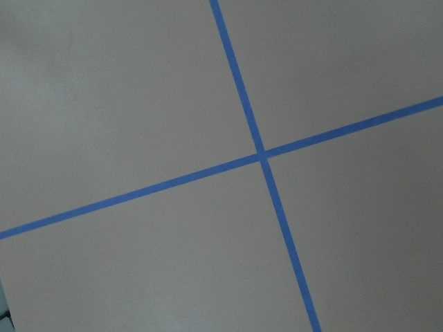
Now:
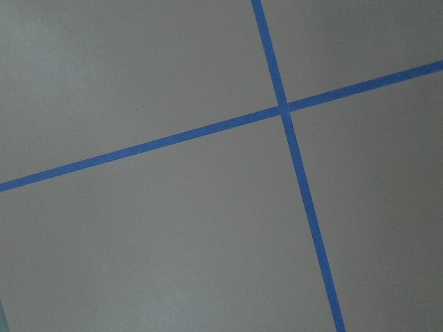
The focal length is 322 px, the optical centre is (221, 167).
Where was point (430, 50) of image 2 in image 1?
[387, 101]
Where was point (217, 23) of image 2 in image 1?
[201, 83]
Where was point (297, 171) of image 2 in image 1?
[276, 210]
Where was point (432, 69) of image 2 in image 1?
[391, 117]
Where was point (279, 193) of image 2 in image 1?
[261, 230]
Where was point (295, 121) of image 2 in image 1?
[272, 166]
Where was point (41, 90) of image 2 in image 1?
[50, 145]
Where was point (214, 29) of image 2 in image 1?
[199, 89]
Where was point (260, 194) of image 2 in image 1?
[245, 231]
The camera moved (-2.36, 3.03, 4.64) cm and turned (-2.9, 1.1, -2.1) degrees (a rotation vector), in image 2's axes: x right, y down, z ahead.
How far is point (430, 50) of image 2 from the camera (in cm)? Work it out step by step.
Match in image 1: (387, 101)
Lens distortion: small
With the camera's turn undone = (387, 101) rotated by (2.9, -1.1, 2.1) degrees = (384, 91)
Parallax in x = 384 - 430 = -46 px
Pixels from centre = 384 - 221 = 163 px
Depth = (focal length * move right - pixels from centre * move ahead) / parallax = (322 * (-2.36) - 163 * 4.64) / (-46) = (-759.92 - 756.32) / (-46) = -1516.24 / (-46) = 33.0 cm
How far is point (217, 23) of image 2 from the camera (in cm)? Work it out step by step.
Match in image 1: (201, 83)
Lens distortion: small
With the camera's turn undone = (201, 83) rotated by (2.9, -1.1, 2.1) degrees = (198, 64)
Parallax in y = 64 - 23 = 41 px
Pixels from centre = 64 - 167 = -103 px
Depth = (focal length * move down - pixels from centre * move ahead) / parallax = (322 * 3.03 - (-103) * 4.64) / 41 = (975.66 - (-477.92)) / 41 = 1453.58 / 41 = 35.5 cm
